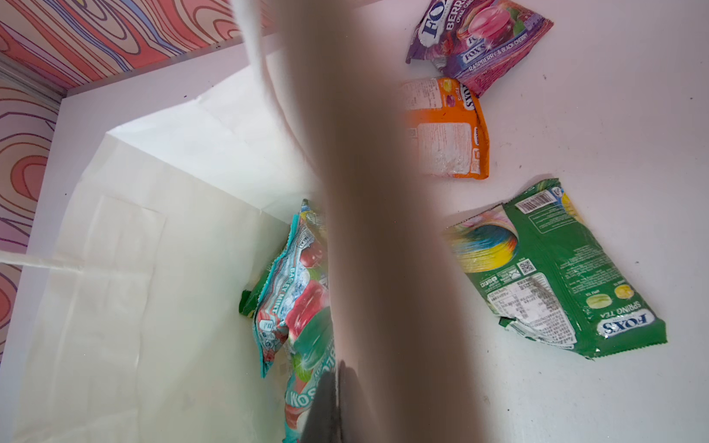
farther from camera: the green pouch at column 554, row 271 than the orange pouch at column 445, row 133? (Y/N) Answer: N
If you measured from the camera, would the purple pouch at column 478, row 34 or pixel column 60, row 441 be closer? Answer: pixel column 60, row 441
Ranking pixel column 319, row 383 and pixel column 78, row 64 by distance from the camera, which comes out farther? Answer: pixel column 78, row 64
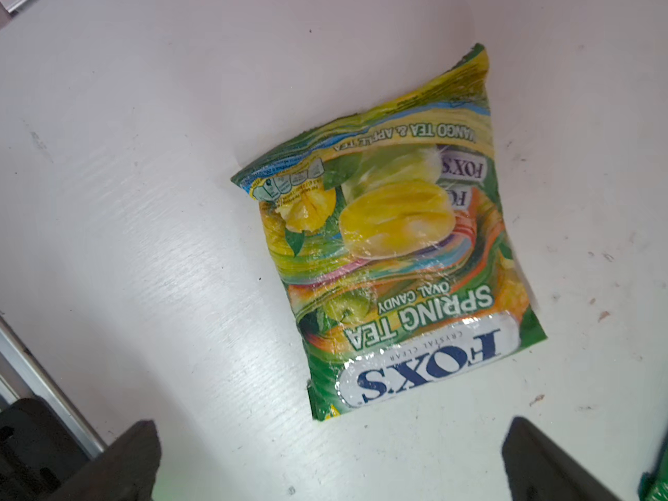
Ranking pixel column 622, row 208 and the counter at column 94, row 182 by distance from the camera, which comes out farther? Answer: pixel column 622, row 208
